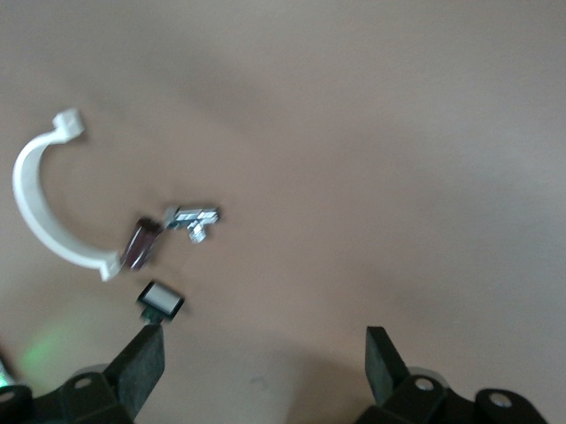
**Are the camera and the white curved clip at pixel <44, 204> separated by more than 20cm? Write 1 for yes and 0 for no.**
1

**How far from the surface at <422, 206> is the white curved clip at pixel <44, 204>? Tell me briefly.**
roughly 44.3cm

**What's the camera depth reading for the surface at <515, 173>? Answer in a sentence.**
The surface at <515, 173> sits about 32.3cm away.

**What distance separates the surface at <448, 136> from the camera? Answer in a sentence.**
It's about 31.9cm away.

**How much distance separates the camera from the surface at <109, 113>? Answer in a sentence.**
The camera is 36.0cm from the surface at <109, 113>.

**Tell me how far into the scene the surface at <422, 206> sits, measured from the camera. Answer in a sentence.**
It's roughly 35.0cm from the lens.

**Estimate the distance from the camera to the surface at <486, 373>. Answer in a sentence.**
The surface at <486, 373> sits about 42.5cm away.

